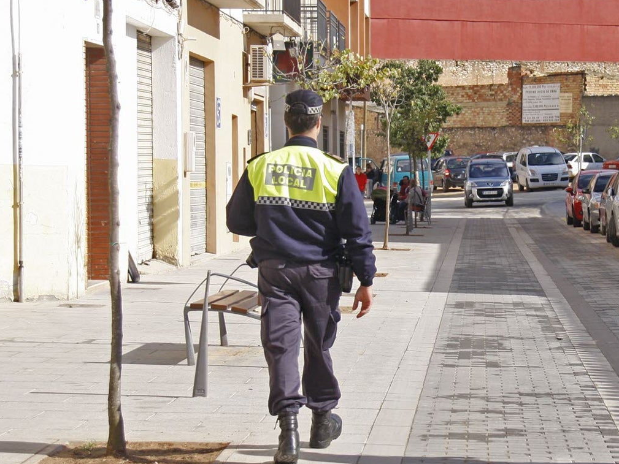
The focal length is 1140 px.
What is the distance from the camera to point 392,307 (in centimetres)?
1257

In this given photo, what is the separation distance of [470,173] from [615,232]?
62.7 feet

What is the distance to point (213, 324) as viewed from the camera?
36.3ft

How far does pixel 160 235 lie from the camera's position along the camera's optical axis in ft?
55.7

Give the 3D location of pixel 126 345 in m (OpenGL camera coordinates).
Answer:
(-1.51, -0.94, -9.46)

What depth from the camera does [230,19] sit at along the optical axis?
2095cm

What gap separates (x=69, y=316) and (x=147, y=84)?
6.28 m

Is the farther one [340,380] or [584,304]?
[584,304]

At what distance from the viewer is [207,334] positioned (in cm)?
759

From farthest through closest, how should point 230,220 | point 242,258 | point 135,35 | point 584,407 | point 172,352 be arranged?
point 242,258 → point 135,35 → point 172,352 → point 584,407 → point 230,220

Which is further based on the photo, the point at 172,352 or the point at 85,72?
the point at 85,72

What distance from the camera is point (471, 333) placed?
10542 mm

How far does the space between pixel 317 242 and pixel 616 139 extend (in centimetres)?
5875

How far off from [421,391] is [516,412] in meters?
0.89

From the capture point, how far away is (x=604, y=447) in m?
5.92

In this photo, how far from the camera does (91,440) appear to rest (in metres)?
6.04

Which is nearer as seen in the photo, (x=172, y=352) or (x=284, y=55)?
(x=172, y=352)

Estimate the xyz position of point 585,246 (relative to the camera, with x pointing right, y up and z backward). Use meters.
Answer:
(5.69, -0.30, -23.48)

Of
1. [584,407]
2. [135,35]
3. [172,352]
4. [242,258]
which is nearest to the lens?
[584,407]

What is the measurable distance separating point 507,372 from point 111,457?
3.65 meters

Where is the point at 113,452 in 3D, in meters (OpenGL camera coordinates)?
(-0.96, -1.08, -5.61)

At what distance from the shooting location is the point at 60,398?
7168 mm

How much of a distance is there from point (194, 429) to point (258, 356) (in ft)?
8.67
